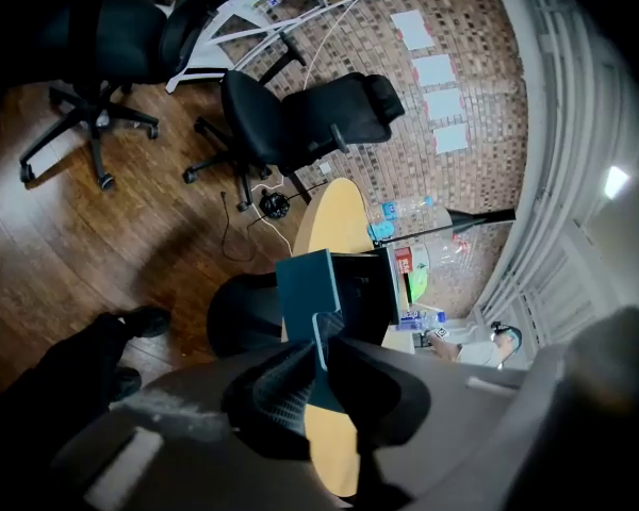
Prompt: Distance from camera: which is greater, the spot at <202, 347> or the spot at <449, 186>? Reply in plain English.
Response: As for the spot at <202, 347> and the spot at <449, 186>, the farther away is the spot at <449, 186>.

Prompt: Which is nearest the camera out of the spot at <185, 191> and the spot at <360, 124>? Reply in plain English.
Response: Between the spot at <185, 191> and the spot at <360, 124>, the one more in the foreground is the spot at <185, 191>.

Prompt: Taking depth into account, what's the distance between the spot at <209, 253> and the spot at <375, 175>, in centimetres? Reply in plain English.
Response: In the real scene, the spot at <209, 253> and the spot at <375, 175> are separated by 142.6 centimetres, point to point.

Prompt: Please tell me the depth of the spot at <209, 253> as seen from the camera. I need it in centimetres. Reply in plain English.
Response: In camera coordinates, the spot at <209, 253> has a depth of 73.2 centimetres.

